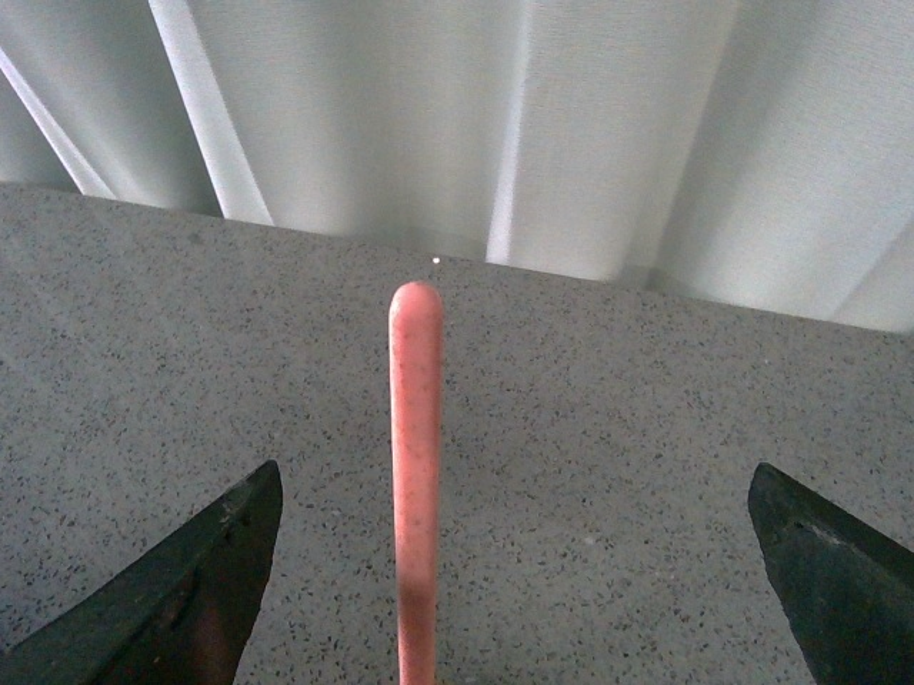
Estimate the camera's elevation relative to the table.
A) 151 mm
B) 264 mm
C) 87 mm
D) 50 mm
B
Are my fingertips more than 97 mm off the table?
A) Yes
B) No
A
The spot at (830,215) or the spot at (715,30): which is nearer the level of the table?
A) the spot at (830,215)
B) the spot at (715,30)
A
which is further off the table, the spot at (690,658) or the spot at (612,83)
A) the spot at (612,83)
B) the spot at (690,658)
A
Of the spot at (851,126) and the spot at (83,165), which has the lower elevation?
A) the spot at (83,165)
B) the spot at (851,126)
A
